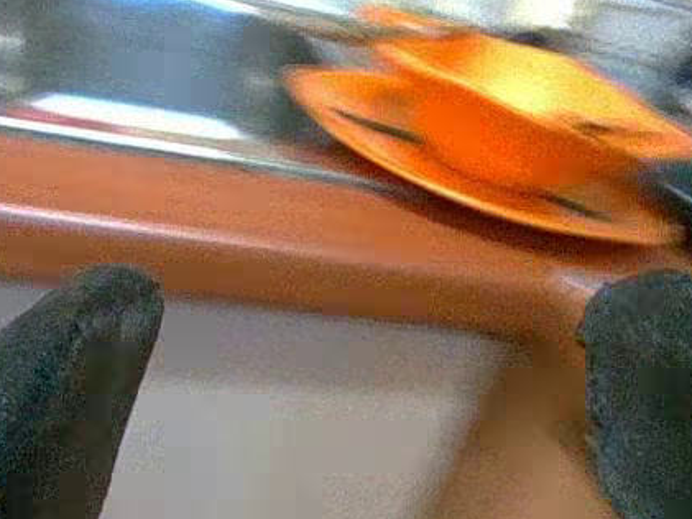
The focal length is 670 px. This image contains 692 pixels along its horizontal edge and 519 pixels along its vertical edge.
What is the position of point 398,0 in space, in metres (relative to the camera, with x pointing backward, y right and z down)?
(-0.657, 0.053, -0.261)

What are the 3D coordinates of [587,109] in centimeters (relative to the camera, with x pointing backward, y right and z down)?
(-44.8, 16.3, -10.2)

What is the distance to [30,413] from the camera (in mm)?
65

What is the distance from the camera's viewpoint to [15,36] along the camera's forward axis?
24.63 inches

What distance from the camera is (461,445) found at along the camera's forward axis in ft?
1.371

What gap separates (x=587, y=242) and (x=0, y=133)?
0.311 meters

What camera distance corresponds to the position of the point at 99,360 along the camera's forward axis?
8.2cm

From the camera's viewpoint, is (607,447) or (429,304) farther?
(429,304)

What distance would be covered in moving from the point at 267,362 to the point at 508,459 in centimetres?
16.5

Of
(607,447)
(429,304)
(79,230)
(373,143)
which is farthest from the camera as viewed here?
(373,143)

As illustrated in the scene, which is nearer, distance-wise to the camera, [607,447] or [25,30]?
[607,447]

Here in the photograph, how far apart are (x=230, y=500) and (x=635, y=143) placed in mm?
316

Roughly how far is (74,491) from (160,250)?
0.217 meters

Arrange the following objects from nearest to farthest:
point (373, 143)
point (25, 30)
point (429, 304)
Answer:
point (429, 304) → point (373, 143) → point (25, 30)

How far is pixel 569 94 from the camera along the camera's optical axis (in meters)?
0.460

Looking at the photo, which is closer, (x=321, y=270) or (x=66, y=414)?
(x=66, y=414)

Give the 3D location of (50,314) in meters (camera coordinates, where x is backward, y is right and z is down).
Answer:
(-0.079, -0.036, 0.007)

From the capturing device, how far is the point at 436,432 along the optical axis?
1.331 feet

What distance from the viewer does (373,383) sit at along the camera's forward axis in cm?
37.1

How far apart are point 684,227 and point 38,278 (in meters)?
0.371

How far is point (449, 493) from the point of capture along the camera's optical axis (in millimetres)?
446

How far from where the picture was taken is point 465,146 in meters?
0.364

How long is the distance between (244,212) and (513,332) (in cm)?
15.0
